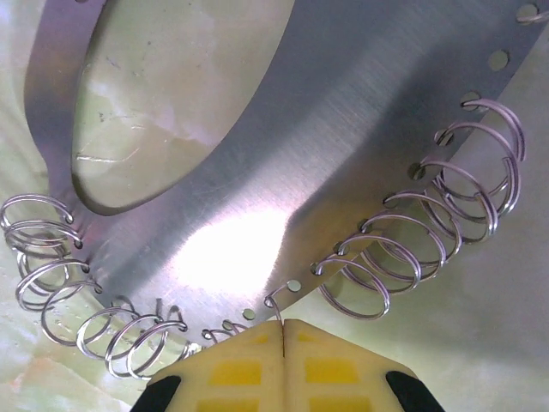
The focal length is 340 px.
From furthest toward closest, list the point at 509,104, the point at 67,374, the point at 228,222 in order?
the point at 67,374, the point at 228,222, the point at 509,104

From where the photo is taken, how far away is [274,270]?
0.341 feet

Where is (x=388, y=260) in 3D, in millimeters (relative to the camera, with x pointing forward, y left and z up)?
(97, -33, -16)

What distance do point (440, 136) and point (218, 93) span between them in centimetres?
6.3

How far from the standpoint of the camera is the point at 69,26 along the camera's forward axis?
0.106m

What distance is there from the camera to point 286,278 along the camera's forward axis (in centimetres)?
10.4

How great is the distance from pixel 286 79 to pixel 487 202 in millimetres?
62

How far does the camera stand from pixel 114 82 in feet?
0.349

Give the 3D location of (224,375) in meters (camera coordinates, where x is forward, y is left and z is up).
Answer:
(0.070, 0.011, -0.036)

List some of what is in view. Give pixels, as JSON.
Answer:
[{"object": "keyring", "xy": [271, 301]}]

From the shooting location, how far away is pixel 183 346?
123mm

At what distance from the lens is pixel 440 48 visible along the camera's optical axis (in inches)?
3.16

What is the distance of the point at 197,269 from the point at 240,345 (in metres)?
0.041

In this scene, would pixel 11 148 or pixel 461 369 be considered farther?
pixel 11 148

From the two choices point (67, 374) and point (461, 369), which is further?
point (67, 374)

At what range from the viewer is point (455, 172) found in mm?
85

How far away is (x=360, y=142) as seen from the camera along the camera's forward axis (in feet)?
0.293

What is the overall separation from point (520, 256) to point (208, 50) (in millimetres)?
104
